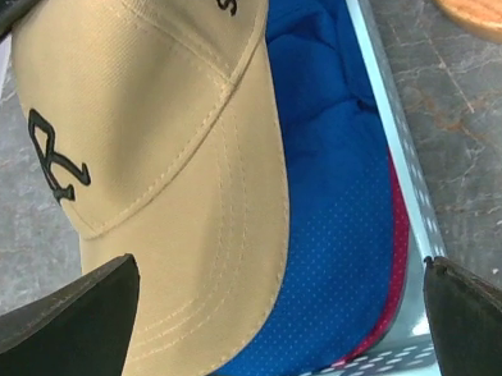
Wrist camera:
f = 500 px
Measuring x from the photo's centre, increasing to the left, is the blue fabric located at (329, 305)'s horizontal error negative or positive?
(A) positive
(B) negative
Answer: (B) negative
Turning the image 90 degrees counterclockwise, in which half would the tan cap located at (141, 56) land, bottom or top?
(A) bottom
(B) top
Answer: (A) bottom
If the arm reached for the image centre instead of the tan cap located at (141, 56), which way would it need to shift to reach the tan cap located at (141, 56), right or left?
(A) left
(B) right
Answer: (A) left
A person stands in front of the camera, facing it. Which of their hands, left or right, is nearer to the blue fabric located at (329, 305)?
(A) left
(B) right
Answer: (A) left
